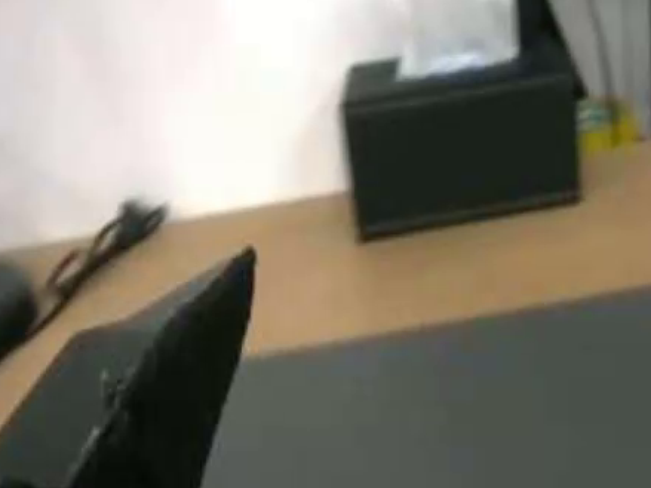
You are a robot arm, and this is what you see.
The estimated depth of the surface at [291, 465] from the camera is 411 millimetres.
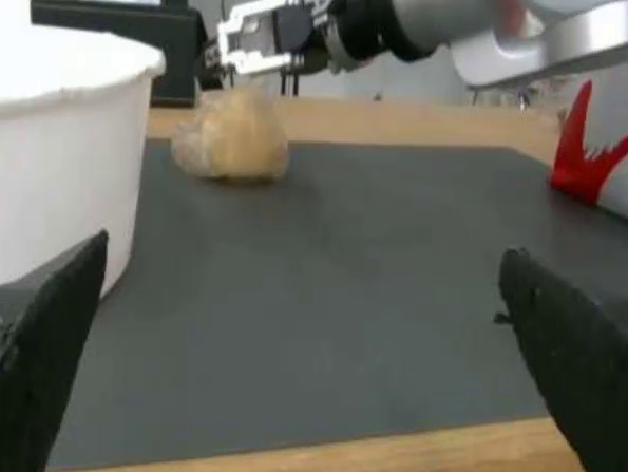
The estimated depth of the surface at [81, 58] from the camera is 347 millimetres.
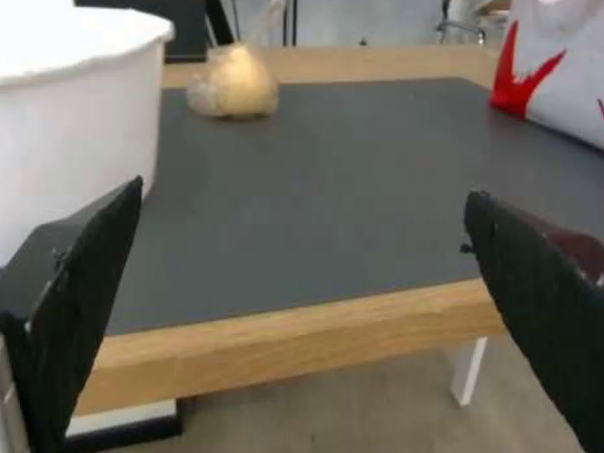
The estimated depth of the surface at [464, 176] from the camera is 384 millimetres.
